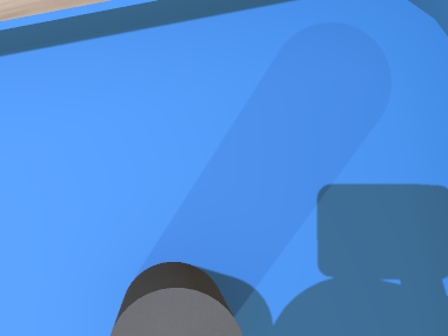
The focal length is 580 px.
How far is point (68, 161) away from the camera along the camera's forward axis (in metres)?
0.257

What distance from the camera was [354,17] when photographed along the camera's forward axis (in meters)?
0.272

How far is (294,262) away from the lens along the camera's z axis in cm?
26.6

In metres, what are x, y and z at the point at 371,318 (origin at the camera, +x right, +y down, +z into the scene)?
(0.067, 0.069, 0.269)

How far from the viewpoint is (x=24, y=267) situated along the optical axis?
0.253 m

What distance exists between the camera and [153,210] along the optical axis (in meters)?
0.260

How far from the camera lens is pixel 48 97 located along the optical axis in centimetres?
25.7

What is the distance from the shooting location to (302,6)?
27.0 centimetres

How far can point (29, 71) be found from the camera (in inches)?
10.09

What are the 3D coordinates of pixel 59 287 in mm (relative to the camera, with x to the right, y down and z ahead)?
(-75, 54, 254)

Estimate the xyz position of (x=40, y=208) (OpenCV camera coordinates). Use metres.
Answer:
(-0.083, 0.018, 0.255)

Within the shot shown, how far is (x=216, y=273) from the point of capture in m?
0.262
